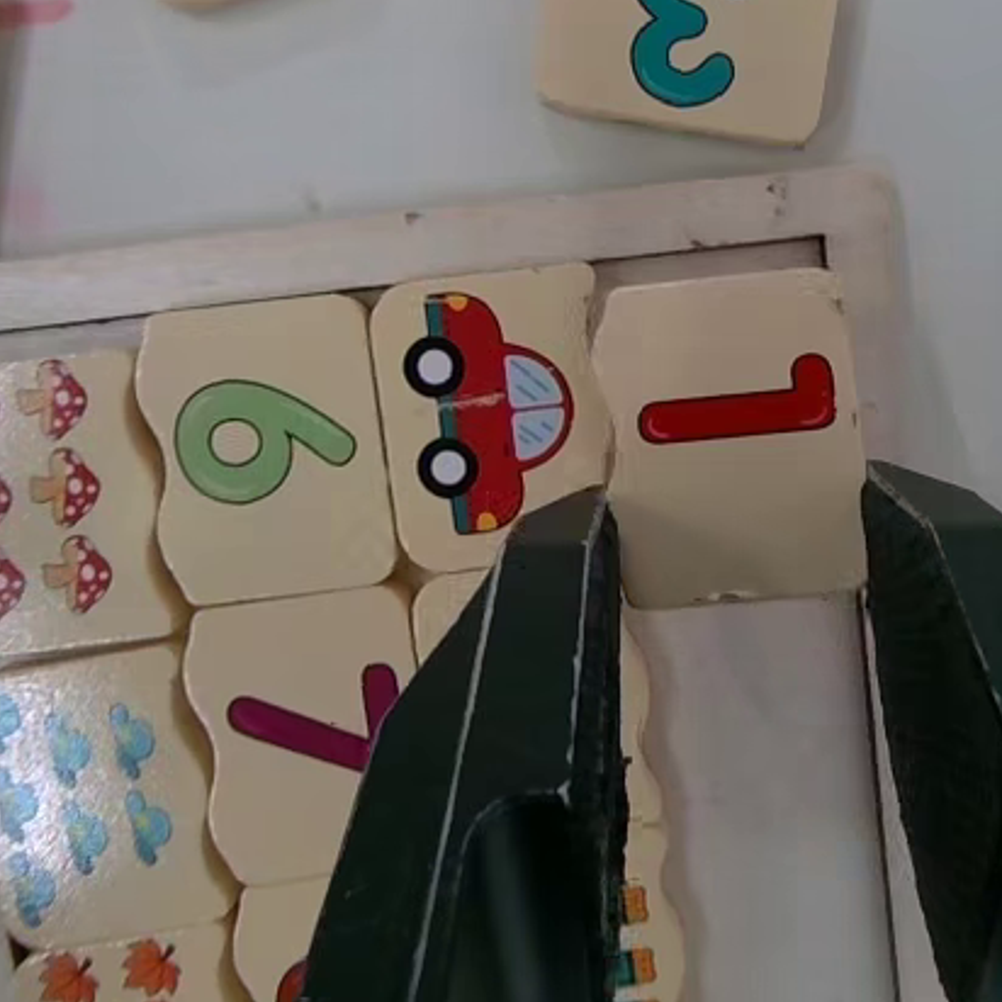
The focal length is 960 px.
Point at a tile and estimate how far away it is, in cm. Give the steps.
Pixel: (256, 390)
Endpoints: (244, 305), (284, 594)
Size in the image = √((284 - 244)² + (594 - 305)²) = 292 px
Physical size ≈ 3.5 cm
Distance from the camera = focal length × physical size / size in the image = 960 × 3.5 / 292 = 11.5 cm
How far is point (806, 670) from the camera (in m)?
0.120
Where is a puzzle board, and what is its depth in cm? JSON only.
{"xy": [752, 672], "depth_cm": 11.9}
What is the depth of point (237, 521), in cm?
11.3
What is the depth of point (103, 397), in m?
0.112
